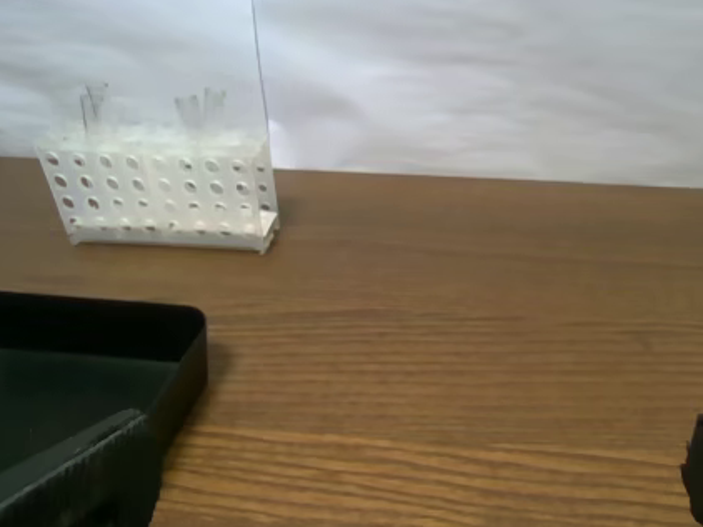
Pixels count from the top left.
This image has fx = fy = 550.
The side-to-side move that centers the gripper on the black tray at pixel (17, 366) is 26 cm left.
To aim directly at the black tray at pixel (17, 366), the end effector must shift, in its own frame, down.
